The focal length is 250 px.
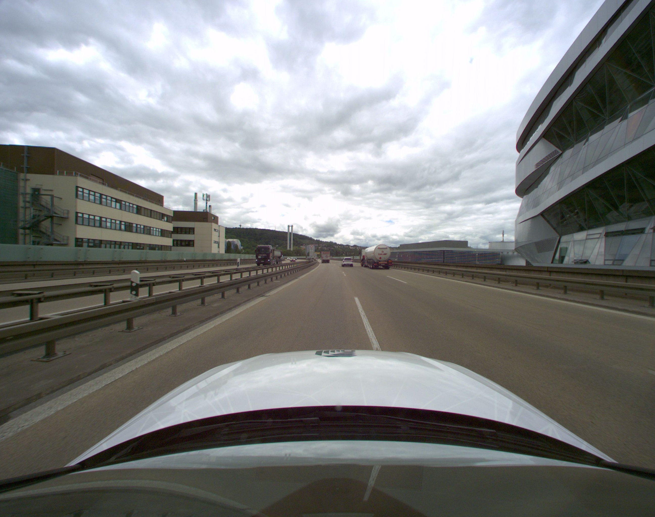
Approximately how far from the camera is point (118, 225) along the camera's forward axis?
50132 millimetres

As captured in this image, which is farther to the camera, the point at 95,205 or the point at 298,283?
the point at 95,205

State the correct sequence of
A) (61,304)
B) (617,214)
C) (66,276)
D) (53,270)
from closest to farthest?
1. (61,304)
2. (53,270)
3. (66,276)
4. (617,214)

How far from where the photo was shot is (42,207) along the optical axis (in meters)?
39.5

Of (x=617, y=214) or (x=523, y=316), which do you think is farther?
(x=617, y=214)

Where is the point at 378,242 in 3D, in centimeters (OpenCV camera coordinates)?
(604, -191, 3208)

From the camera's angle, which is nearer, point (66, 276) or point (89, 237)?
point (66, 276)

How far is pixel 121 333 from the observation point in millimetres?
4666

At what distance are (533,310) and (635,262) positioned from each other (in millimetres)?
34196

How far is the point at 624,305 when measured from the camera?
23.6ft

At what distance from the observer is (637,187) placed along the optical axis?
27043mm

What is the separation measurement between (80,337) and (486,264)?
19147 millimetres

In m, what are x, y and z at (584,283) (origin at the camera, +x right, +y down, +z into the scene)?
(9.00, 0.93, 8.74)

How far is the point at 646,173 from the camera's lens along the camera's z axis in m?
25.8

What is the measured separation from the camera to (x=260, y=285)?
42.2 feet

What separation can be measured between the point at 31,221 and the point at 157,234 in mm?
27281

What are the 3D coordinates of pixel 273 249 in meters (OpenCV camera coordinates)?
(-10.72, -1.43, 44.71)

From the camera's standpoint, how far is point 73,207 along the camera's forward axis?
4028cm

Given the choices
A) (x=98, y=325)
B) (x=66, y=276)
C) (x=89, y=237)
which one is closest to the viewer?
(x=98, y=325)

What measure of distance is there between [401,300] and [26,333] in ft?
28.4

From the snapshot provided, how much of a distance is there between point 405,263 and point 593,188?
2607 centimetres

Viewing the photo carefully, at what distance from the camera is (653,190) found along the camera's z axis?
2591 centimetres

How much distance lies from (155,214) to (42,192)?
2285 cm
